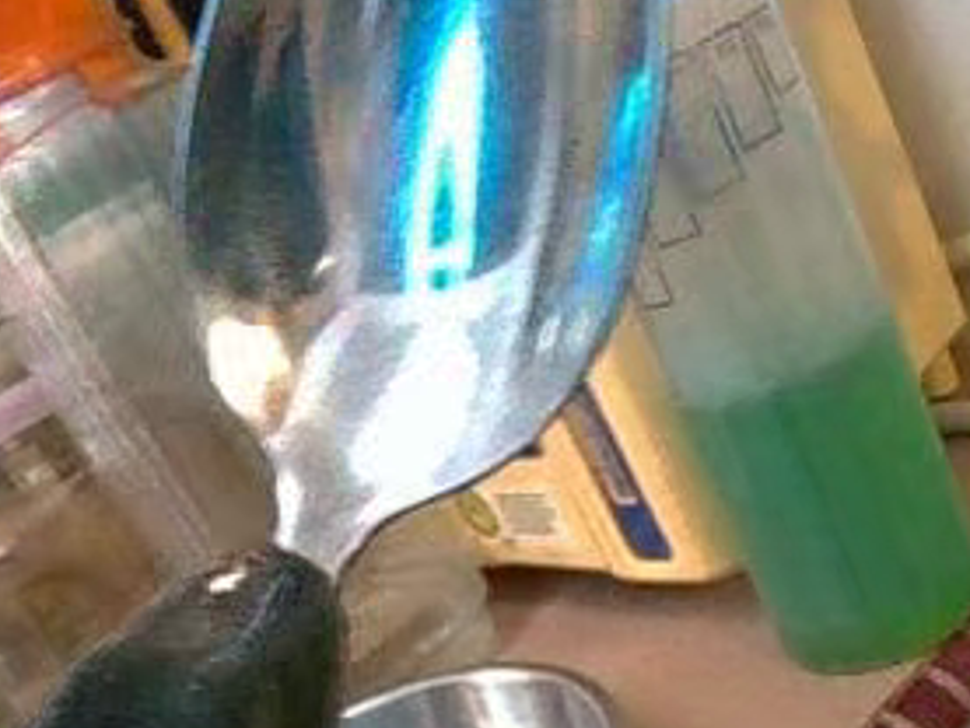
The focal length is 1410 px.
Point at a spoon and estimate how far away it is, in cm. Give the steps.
Position in the image: (418, 341)
Edges: (184, 125), (653, 156)
Size in the image = √((653 - 184)² + (156 - 125)²) = 470 px
Physical size ≈ 4.2 cm
Depth = focal length × physical size / size in the image = 1410 × 4.2 / 470 = 12.6 cm
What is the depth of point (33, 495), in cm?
45.5
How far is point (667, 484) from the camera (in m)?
0.386
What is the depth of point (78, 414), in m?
0.443
